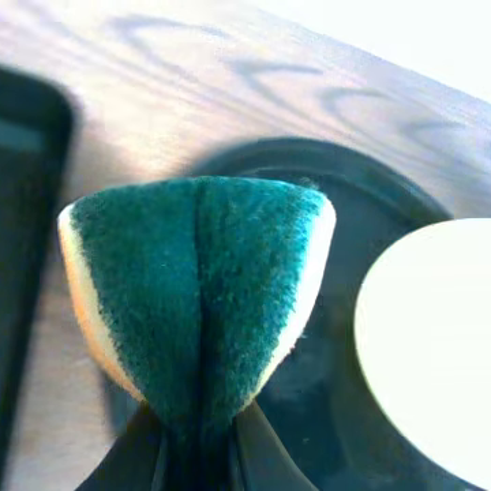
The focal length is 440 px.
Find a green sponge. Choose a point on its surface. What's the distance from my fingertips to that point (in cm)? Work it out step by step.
Where the fingertips would meet: pixel (191, 402), depth ≈ 9.5 cm
Green sponge: pixel (197, 253), depth ≈ 7.9 cm
Forward = object depth − fingertip depth = 7.9 − 9.5 = -1.6 cm
Right of the fingertips ≈ 0.1 cm
Down from the fingertips ≈ -3.2 cm
Straight-line distance = √(forward² + right² + down²) = √((-1.6)² + 0.1² + (-3.2)²) = 3.6 cm
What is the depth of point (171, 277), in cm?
7.7
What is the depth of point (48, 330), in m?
0.246
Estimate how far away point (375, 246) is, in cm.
37.5
